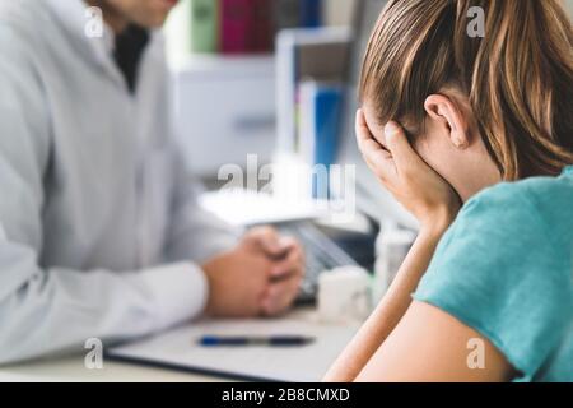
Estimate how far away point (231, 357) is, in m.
1.683
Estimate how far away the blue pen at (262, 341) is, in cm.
171.6
